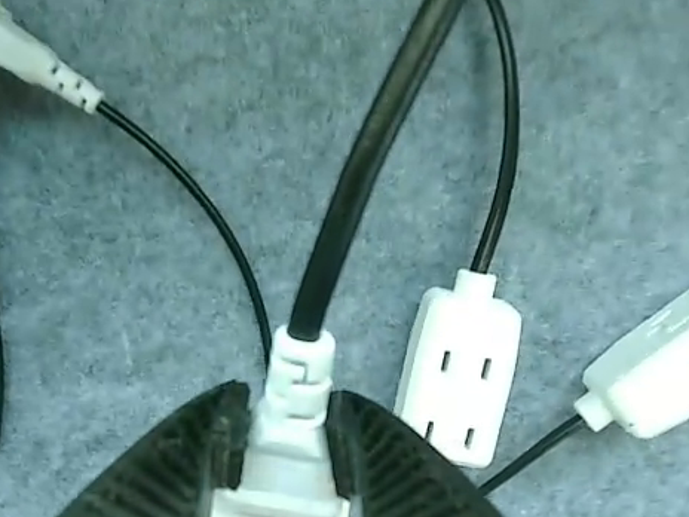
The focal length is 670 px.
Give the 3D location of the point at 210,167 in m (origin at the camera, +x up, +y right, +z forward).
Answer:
(0.029, -0.043, 0.216)

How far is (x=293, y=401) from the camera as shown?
11.8 centimetres

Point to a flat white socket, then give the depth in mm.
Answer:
(462, 370), 196 mm

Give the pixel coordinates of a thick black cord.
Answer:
(389, 122)

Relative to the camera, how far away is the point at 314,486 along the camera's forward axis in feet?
0.385

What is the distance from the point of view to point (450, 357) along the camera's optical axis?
0.643ft

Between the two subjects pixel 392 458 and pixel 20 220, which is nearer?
pixel 392 458

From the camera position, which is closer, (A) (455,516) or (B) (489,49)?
(A) (455,516)

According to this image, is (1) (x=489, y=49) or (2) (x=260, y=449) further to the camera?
(1) (x=489, y=49)

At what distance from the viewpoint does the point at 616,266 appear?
0.211 metres

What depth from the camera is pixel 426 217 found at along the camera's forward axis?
0.213 m

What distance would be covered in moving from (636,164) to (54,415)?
0.206 metres

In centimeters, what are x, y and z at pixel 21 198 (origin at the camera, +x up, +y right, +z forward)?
(2.0, -10.6, 22.0)

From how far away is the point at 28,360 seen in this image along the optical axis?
0.224 meters

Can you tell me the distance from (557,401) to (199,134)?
0.143m

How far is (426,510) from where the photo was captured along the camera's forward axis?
0.311ft

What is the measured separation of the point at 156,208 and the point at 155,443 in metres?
0.125

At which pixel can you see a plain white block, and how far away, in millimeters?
(686, 358), 185 millimeters

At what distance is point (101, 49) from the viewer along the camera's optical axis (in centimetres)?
21.5

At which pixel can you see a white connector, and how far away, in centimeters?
(291, 468), 11.8 centimeters

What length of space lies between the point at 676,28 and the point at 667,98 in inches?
0.80
